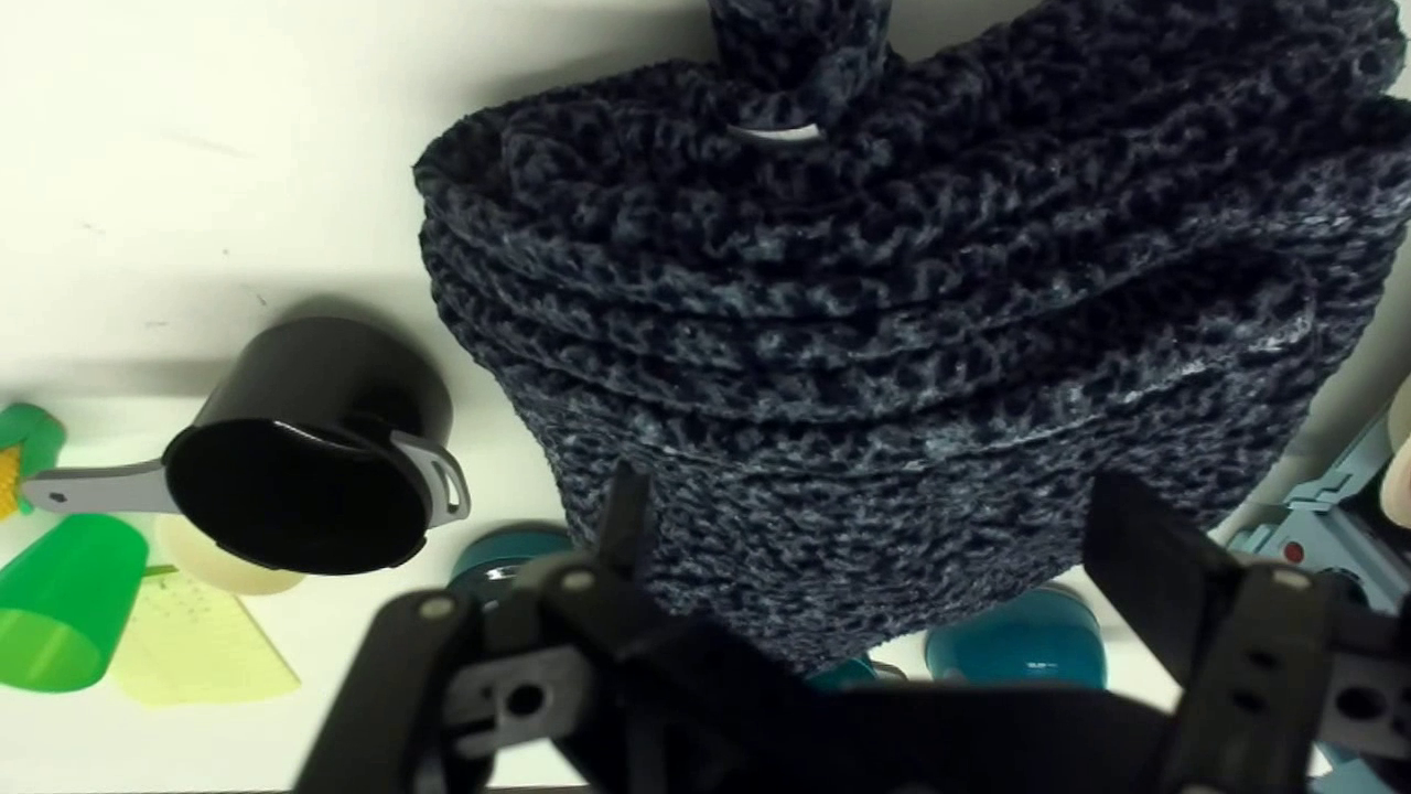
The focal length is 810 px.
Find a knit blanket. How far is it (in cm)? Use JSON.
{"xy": [957, 299], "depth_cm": 24.8}
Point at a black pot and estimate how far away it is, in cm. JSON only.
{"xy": [311, 475], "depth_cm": 41.8}
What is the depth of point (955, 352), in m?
0.25
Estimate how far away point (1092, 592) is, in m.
0.60
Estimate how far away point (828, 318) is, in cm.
24.8
